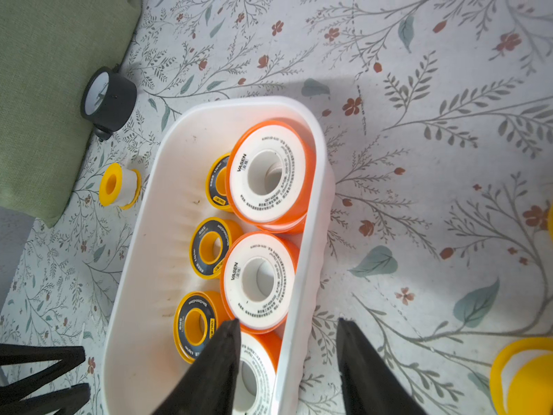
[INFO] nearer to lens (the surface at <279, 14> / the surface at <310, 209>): The surface at <310, 209>.
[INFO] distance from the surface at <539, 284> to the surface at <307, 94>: 21.4 centimeters.
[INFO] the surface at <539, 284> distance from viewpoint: 12.5 centimeters.
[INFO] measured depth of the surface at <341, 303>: 17.6 centimeters.
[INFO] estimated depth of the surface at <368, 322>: 16.5 centimeters.
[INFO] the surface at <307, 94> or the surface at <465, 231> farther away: The surface at <307, 94>.
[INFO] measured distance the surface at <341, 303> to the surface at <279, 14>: 29.7 centimeters.
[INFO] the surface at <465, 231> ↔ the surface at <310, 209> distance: 10.3 centimeters.
